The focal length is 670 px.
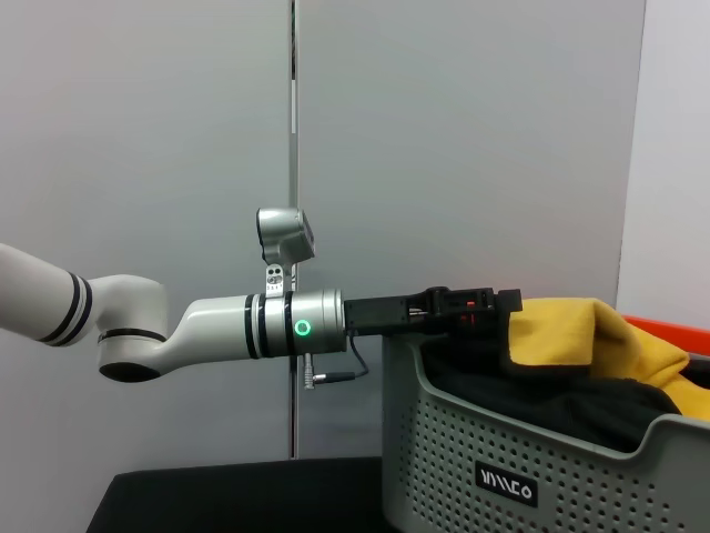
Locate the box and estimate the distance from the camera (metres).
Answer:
(521, 445), 0.490 metres

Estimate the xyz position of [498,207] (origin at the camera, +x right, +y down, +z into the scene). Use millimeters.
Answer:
(160, -72, 792)

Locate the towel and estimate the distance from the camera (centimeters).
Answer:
(577, 334), 51.3 centimeters

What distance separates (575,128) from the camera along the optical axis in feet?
2.635

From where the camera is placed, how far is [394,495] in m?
0.622

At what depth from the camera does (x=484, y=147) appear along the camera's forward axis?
77.3 centimetres

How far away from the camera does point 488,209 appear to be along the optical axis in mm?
789

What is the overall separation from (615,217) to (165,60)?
55.5 centimetres

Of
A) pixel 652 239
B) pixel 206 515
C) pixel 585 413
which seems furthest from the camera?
pixel 652 239

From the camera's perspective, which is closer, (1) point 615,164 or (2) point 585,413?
(2) point 585,413

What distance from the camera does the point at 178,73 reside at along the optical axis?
0.673m

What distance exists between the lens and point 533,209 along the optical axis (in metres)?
0.806

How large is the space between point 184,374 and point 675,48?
66.5 centimetres

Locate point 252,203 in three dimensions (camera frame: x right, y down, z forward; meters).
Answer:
(-0.117, -0.069, 0.713)

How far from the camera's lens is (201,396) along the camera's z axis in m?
0.740

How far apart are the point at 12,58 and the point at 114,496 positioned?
0.446m

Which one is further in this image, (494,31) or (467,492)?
(494,31)

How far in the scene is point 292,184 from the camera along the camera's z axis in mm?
721

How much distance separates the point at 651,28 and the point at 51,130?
2.227ft
